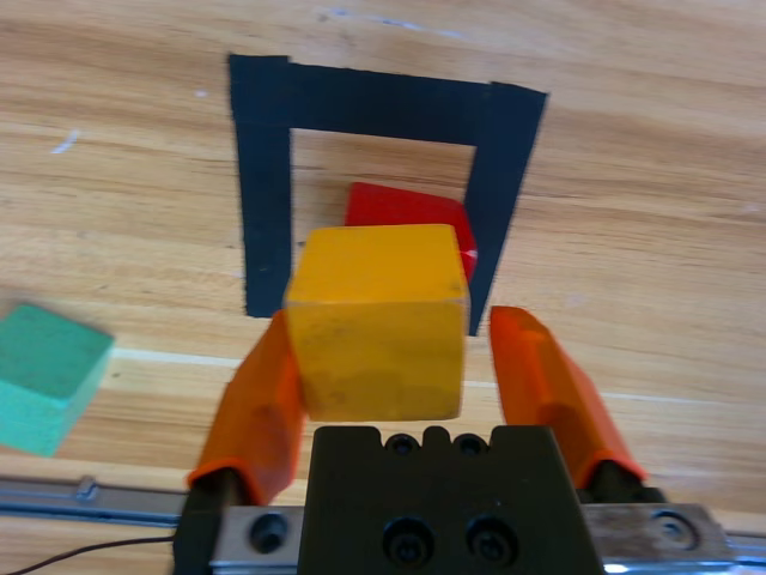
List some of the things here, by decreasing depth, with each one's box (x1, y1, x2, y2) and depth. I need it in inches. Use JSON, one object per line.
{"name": "green cube", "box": [0, 304, 114, 456], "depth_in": 7.4}
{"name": "red cube", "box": [345, 182, 478, 280], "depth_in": 6.3}

